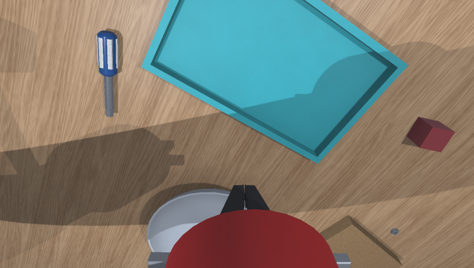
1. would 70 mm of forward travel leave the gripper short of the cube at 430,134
Yes.
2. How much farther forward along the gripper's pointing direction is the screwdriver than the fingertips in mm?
Around 150 mm.
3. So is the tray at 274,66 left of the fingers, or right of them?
Right.
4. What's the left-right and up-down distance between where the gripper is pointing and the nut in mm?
255 mm to the right, 211 mm down.
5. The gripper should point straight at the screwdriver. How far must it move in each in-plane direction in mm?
144 mm to the left, 60 mm up.
